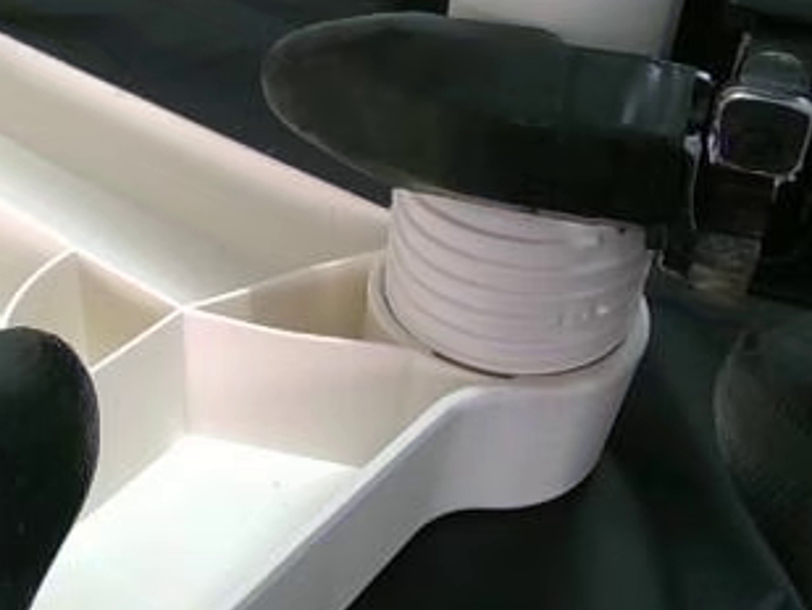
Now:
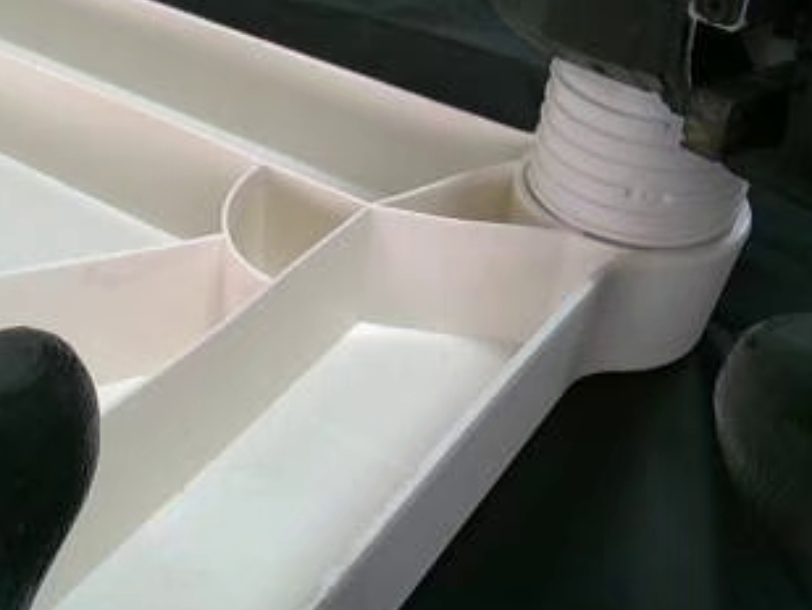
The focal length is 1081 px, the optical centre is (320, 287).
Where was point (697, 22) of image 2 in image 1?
moved
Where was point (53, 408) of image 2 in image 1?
on the gripper
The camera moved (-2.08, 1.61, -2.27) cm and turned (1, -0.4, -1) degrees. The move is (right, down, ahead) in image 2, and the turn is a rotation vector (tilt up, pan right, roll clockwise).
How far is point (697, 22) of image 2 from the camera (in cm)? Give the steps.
Match in image 1: it moved, so can't triangulate
Depth ≈ 18.6 cm
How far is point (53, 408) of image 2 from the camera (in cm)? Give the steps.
Match in image 1: it moves with the camera, so can't triangulate
Depth ≈ 8.8 cm
